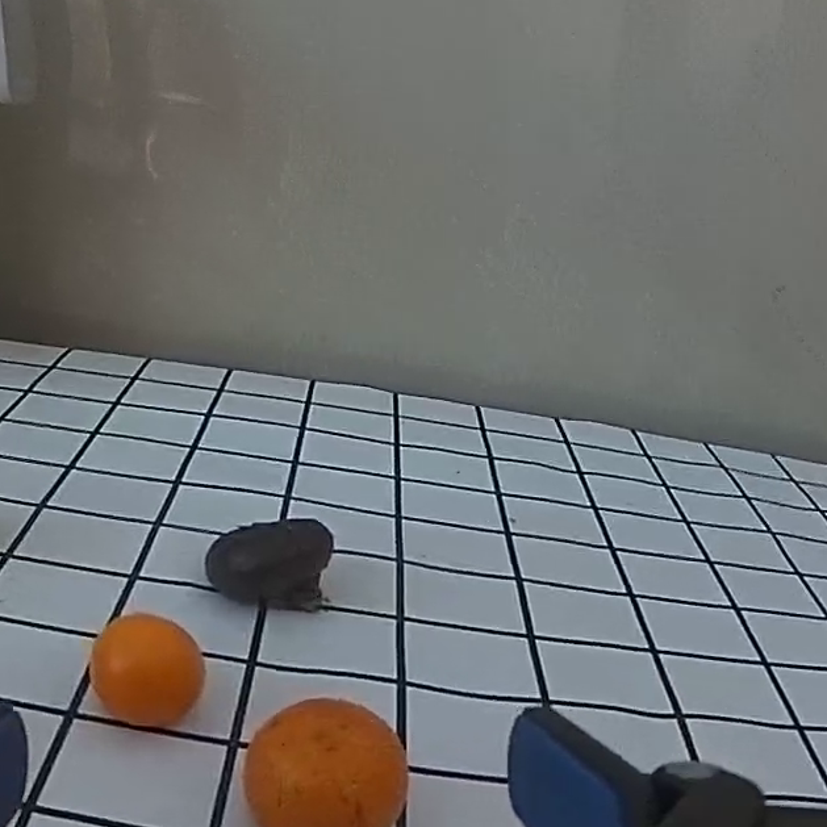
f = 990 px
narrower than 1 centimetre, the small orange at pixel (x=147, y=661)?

no

